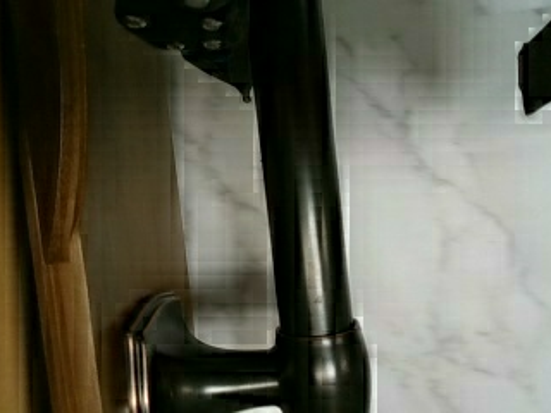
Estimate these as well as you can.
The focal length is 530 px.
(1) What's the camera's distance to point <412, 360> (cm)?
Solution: 23.1 cm
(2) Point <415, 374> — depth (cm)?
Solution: 23.1 cm
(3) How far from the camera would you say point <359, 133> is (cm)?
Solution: 22.5 cm
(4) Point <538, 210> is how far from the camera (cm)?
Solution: 22.3 cm
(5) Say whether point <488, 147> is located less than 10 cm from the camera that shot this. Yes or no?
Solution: No
